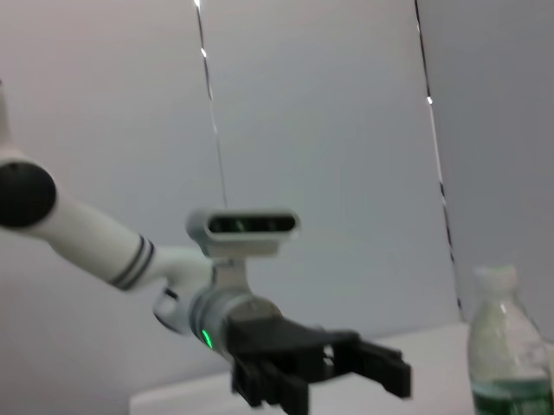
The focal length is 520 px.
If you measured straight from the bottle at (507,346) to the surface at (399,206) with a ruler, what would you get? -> approximately 0.573 meters
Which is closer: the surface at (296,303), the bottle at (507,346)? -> the bottle at (507,346)
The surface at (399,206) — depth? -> approximately 0.956 meters
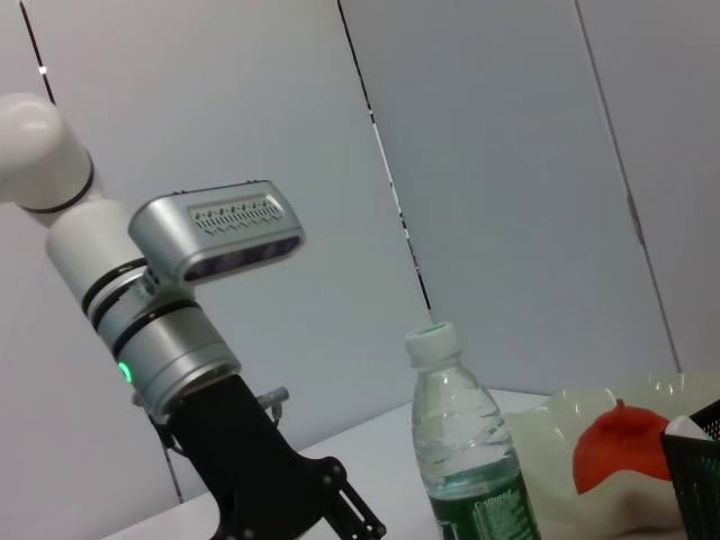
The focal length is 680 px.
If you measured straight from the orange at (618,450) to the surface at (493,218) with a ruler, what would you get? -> approximately 0.390 meters
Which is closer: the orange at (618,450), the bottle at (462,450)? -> the bottle
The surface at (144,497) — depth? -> approximately 0.843 meters
